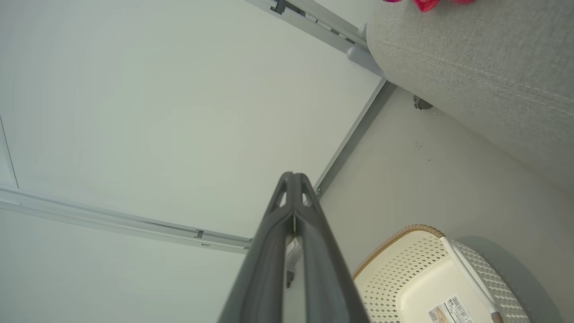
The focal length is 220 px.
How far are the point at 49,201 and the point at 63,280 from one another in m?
0.336

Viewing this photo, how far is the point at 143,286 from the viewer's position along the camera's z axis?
76.7 centimetres

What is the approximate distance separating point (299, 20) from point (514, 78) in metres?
0.599

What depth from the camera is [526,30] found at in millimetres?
150

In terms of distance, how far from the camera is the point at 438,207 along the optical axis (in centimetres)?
51.7

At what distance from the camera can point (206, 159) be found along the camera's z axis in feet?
2.800

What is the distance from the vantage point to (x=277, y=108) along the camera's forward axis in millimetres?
771

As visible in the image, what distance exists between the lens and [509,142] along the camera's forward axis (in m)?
0.209

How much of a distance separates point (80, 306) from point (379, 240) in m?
1.088

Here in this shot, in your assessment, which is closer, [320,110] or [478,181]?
[478,181]

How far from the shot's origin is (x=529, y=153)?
0.638 feet

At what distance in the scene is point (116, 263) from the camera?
30.50 inches

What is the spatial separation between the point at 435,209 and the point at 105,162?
1.083 meters

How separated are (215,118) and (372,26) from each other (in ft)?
1.849

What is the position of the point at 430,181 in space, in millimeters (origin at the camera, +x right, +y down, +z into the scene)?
(370, 53, 554)

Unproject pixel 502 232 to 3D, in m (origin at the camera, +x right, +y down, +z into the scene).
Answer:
(0.402, 0.132, 0.389)

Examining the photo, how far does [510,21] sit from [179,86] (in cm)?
75.9

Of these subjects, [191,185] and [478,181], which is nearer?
[478,181]

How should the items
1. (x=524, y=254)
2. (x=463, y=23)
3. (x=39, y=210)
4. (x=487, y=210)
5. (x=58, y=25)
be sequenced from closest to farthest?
(x=463, y=23), (x=524, y=254), (x=487, y=210), (x=58, y=25), (x=39, y=210)

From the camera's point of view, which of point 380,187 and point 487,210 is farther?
point 380,187

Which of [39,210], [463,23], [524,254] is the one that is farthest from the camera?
[39,210]

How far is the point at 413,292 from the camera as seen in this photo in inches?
19.56

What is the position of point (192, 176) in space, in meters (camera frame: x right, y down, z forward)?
(-0.379, 0.062, 0.888)
